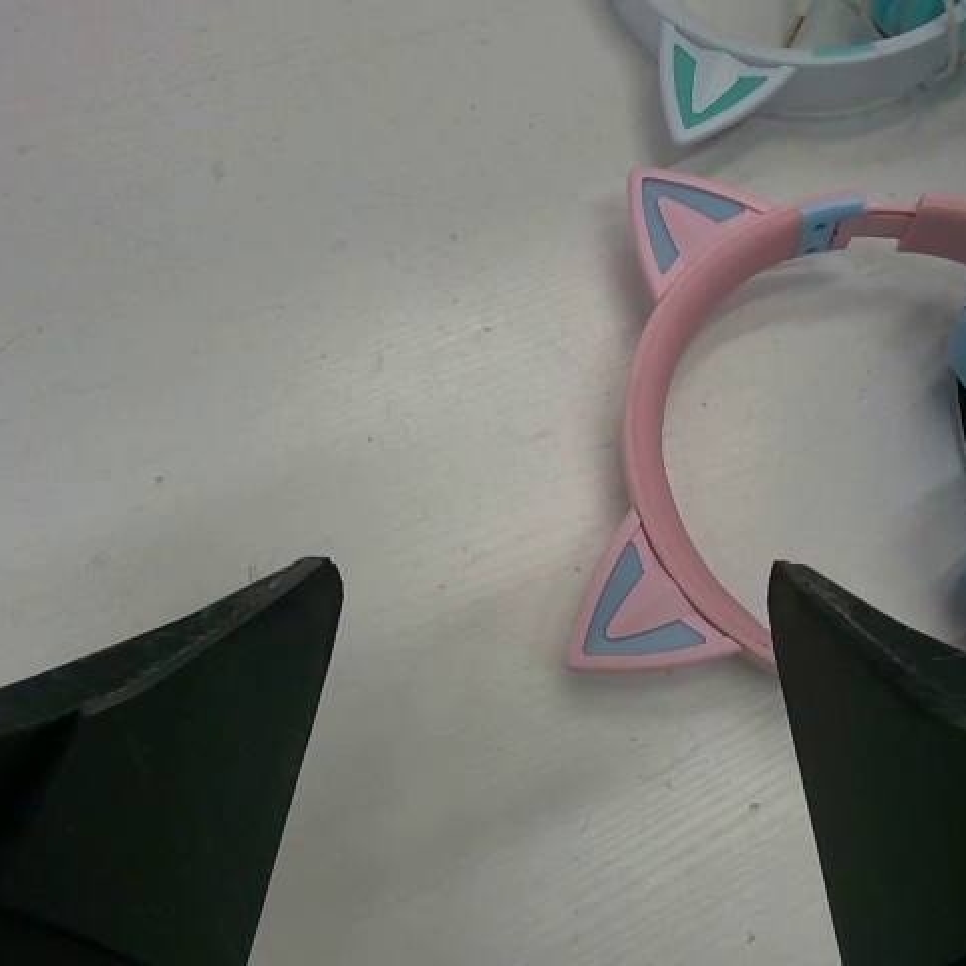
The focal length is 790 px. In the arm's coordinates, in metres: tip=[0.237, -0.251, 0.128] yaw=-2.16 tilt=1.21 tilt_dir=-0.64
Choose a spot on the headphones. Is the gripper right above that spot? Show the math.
Headphones: pixel (645, 403)
Spot straight below the gripper: (517, 650)
Offset right in the image ≈ 0.037 m
Offset up in the image ≈ 0.074 m
Image right, in the arm's axes = (cos(yaw), sin(yaw)) = (cos(-2.16), sin(-2.16)) = (-0.556, -0.831)
Image up, in the arm's axes = (-sin(yaw), cos(yaw)) = (0.831, -0.556)
Move = offset right × image right + offset up × image up = 0.037 × (-0.556, -0.831) + 0.074 × (0.831, -0.556) = (0.041, -0.072) m
Goal = tip + move = (0.237, -0.251) + (0.041, -0.072) = (0.278, -0.323) m
Distance to move = √(0.041² + (-0.072)²) = 0.083 m
Lined up (within 0.02 m)? 0.083 ≥ 0.02, so no
